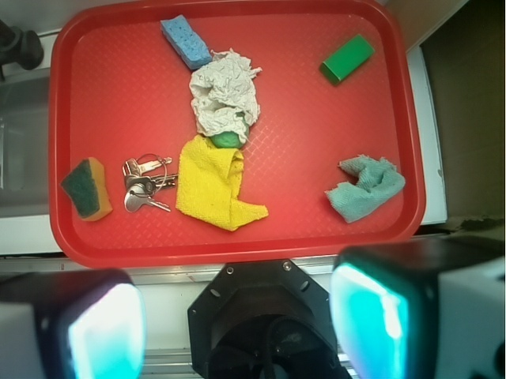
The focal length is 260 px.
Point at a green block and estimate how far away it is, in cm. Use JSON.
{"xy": [347, 58], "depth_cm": 29.2}
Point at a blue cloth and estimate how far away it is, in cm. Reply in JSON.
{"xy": [366, 186], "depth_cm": 26.3}
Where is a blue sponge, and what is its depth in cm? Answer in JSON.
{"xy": [185, 41], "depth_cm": 28.1}
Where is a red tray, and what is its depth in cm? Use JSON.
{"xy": [63, 229], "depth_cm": 26.9}
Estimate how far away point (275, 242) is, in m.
0.28
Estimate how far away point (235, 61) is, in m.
0.28
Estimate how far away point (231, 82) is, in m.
0.28
